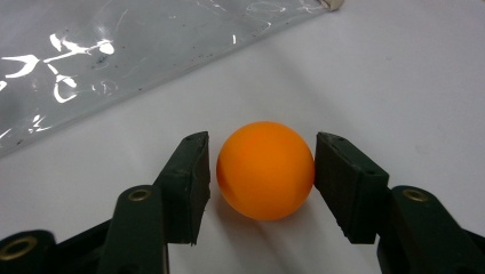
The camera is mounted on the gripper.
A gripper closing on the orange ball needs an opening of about 1.3 inches.
